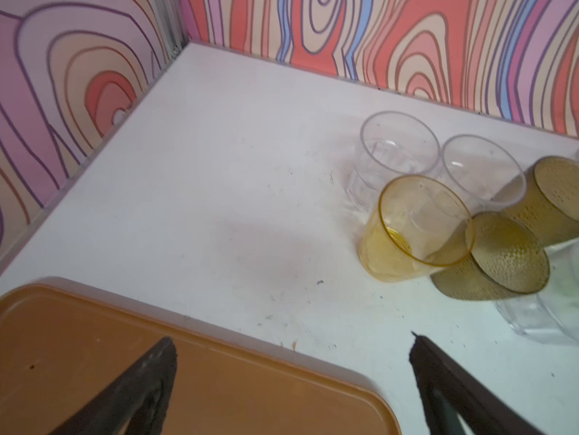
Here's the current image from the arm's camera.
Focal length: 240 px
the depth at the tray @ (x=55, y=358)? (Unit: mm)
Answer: Around 222mm
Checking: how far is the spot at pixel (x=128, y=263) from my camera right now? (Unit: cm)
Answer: Around 26.5cm
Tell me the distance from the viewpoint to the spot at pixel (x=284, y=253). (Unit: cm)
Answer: Around 28.2cm
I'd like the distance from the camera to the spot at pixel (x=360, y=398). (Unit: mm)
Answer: Around 221mm
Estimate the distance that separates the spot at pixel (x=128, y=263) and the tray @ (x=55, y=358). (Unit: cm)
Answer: Around 9.0cm
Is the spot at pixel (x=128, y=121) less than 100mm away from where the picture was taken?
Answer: No
